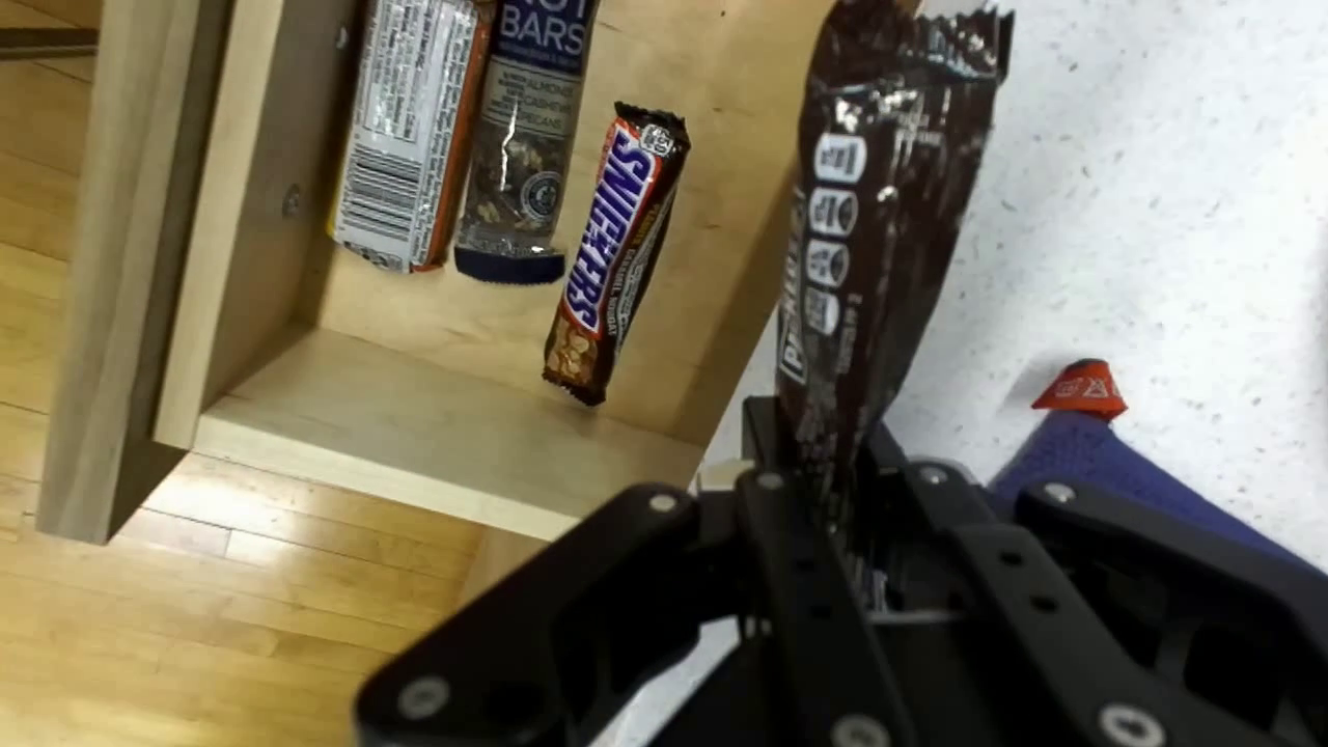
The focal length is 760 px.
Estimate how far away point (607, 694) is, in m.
0.11
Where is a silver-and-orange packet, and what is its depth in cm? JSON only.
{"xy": [405, 136], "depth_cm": 27.6}
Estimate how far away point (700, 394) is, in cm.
36.4
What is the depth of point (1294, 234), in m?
0.19
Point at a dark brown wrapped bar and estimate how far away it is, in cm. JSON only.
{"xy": [882, 219], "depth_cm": 11.3}
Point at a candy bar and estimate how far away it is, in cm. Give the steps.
Location: (619, 254)
Edge pixels: (574, 396), (657, 110)
Size in the image = sqrt((657 - 574)**2 + (396 - 110)**2) = 298 px
Physical size ~ 12.3 cm
Depth = focal length * physical size / size in the image = 760 * 12.3 / 298 = 31.4 cm
